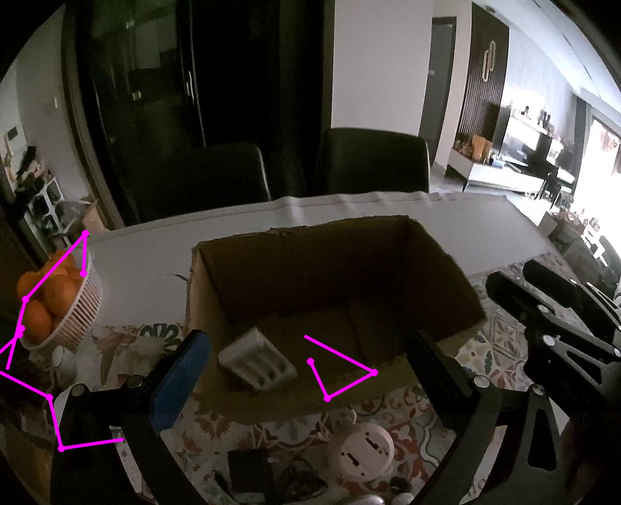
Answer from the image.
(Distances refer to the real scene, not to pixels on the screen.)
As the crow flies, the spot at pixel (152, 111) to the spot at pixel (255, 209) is 1.15 meters.
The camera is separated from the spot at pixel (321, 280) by 0.28 meters.
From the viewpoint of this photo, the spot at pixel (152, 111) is 0.93 meters away.
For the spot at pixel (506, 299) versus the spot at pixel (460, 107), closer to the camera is the spot at pixel (506, 299).
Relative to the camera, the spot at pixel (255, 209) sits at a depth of 0.51 meters.
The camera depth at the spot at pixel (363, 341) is 0.29 meters.
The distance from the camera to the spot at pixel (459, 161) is 2.01 meters.
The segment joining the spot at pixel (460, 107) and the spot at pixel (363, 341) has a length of 2.81 meters.
